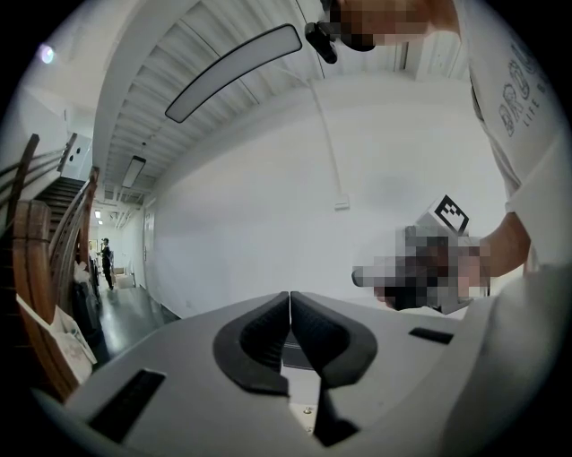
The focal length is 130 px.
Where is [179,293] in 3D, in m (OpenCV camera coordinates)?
(-1.389, 0.857, 1.404)

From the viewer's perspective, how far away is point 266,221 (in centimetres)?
95.1

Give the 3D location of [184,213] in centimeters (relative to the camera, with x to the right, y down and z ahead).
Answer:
(-124.8, -17.9, 142.6)

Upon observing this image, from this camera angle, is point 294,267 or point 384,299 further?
point 294,267

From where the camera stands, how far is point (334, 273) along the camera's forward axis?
75.2 centimetres

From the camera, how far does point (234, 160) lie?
1.139 meters

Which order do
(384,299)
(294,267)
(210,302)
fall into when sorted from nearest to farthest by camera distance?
1. (384,299)
2. (294,267)
3. (210,302)

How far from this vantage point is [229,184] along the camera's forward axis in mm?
1134

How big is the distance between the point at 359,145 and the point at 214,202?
127.9cm

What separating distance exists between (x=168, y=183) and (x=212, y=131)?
1.212m

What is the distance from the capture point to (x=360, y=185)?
0.726 meters

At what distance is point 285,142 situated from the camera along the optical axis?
37.14 inches

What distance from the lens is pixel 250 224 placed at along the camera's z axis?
100.5 cm

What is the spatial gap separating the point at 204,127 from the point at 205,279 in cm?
178.5

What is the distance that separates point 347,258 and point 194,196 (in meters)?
1.633

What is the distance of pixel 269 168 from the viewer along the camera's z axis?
97.9 cm

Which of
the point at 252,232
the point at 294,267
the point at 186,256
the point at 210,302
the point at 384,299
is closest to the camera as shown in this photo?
the point at 384,299

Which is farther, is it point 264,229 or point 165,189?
point 165,189

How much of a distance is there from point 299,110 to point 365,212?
99.4 cm

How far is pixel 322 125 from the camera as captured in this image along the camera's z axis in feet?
2.748

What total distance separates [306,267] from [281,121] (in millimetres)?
1187

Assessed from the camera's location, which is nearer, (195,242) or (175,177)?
(195,242)

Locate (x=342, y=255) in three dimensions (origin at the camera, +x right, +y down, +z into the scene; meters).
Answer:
(0.330, 0.160, 0.743)
